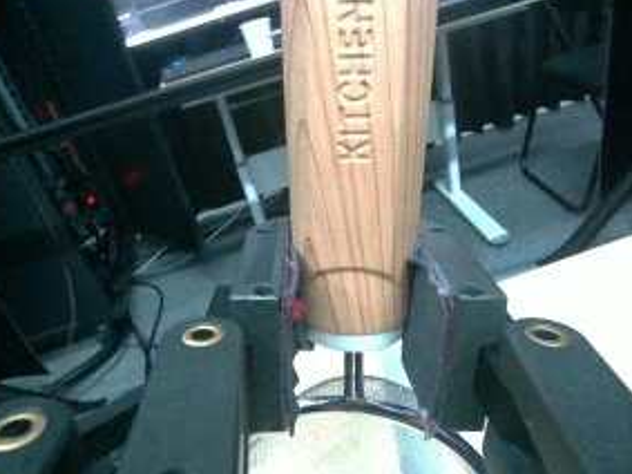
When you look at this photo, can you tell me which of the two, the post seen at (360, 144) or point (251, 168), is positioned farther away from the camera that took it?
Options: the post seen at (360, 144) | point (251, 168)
point (251, 168)

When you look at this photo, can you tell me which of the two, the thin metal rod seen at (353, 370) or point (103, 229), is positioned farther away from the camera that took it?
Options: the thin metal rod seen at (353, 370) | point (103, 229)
point (103, 229)

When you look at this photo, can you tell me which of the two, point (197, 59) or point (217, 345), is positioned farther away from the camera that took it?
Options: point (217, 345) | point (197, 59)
point (197, 59)

